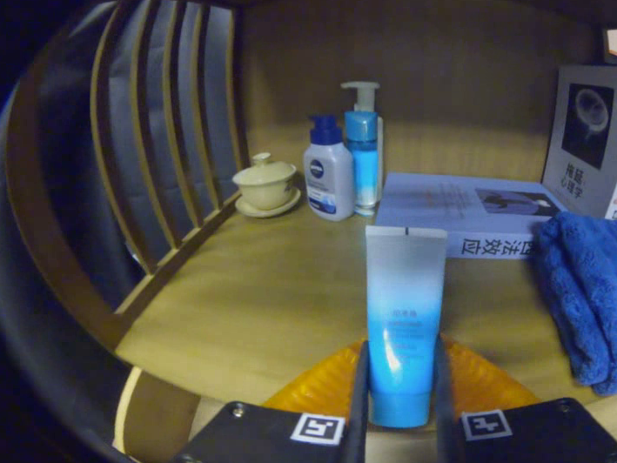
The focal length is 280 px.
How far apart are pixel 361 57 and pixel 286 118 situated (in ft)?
0.465

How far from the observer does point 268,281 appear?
262 mm

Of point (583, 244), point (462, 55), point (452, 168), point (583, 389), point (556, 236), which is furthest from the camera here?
point (452, 168)

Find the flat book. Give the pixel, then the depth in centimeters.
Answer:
[461, 211], 26.1 centimeters

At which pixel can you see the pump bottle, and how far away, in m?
[364,154], 0.306 m

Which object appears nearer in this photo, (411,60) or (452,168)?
(411,60)

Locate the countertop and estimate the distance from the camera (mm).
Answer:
(257, 302), 239 mm

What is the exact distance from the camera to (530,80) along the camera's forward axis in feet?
0.774

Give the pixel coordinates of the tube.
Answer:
[405,319]

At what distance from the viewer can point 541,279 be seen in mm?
178

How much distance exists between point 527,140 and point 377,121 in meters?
0.214

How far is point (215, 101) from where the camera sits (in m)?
0.339

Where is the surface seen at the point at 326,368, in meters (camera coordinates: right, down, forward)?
(0.004, 0.068, 0.111)

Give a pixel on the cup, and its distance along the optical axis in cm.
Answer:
[265,182], 33.2 cm

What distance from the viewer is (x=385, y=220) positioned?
0.262m

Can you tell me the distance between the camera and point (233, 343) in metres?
0.203

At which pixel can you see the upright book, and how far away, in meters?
(600, 141), 0.157 meters

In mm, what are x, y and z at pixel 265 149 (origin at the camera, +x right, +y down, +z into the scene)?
(-72, -140, 418)

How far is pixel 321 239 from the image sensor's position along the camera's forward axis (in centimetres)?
30.9

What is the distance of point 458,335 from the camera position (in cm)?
16.9

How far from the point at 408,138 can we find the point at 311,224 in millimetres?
182

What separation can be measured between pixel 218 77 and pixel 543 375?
0.499 m

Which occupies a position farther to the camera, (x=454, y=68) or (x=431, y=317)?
(x=454, y=68)
